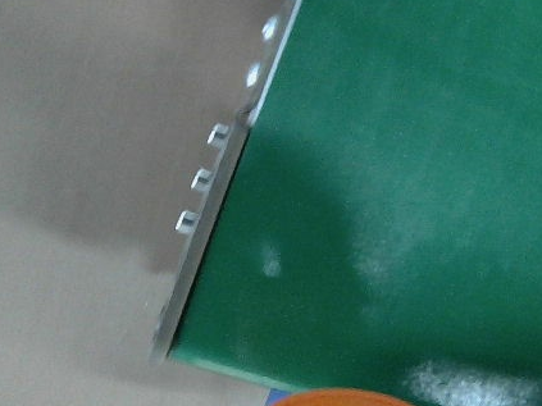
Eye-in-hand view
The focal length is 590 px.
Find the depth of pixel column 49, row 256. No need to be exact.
approximately 26cm
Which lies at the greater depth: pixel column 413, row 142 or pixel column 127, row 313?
pixel column 127, row 313
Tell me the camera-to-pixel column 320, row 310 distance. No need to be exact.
approximately 20cm
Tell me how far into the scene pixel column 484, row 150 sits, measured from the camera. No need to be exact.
approximately 20cm
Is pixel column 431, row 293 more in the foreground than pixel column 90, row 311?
yes
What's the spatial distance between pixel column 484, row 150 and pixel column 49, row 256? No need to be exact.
approximately 18cm
